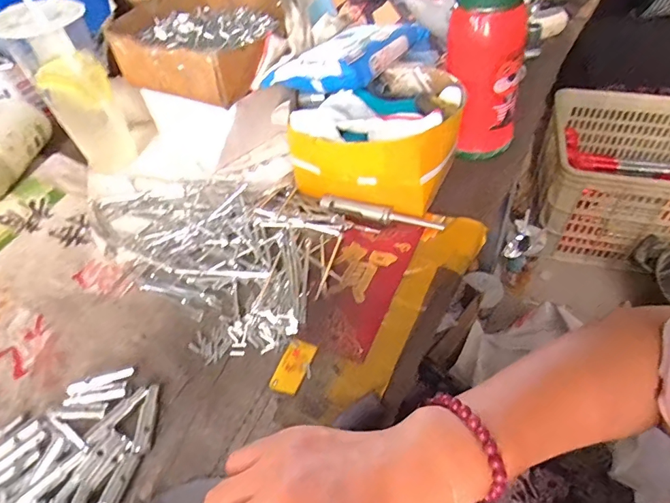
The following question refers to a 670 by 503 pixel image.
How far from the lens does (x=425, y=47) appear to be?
0.581 meters

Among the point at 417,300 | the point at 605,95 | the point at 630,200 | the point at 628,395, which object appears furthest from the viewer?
the point at 605,95

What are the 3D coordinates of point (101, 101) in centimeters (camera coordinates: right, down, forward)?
(-27.6, -17.8, 54.5)

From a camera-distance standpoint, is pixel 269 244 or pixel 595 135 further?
pixel 595 135

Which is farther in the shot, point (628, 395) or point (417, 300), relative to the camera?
point (417, 300)

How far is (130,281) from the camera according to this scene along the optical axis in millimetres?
457

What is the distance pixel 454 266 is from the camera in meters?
0.414

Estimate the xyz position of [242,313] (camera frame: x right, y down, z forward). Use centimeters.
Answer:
(-8.4, 5.7, 40.9)

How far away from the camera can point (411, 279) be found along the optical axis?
412 mm

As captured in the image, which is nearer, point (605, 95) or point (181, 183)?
point (181, 183)

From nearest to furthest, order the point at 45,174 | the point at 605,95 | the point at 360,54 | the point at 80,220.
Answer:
the point at 360,54, the point at 80,220, the point at 45,174, the point at 605,95

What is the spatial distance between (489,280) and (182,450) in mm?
693

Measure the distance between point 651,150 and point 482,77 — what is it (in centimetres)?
104.9

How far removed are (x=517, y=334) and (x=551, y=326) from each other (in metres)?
0.069

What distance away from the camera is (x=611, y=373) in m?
0.298

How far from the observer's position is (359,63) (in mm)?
441

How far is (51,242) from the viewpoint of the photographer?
0.506 meters

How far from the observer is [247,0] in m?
0.580

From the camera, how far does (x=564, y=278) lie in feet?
3.514

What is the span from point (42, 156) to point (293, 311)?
0.459 m

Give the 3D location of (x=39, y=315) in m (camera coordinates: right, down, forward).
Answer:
(-0.279, 0.061, 0.440)

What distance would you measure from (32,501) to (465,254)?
15.22 inches

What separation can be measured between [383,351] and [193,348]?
16.6cm
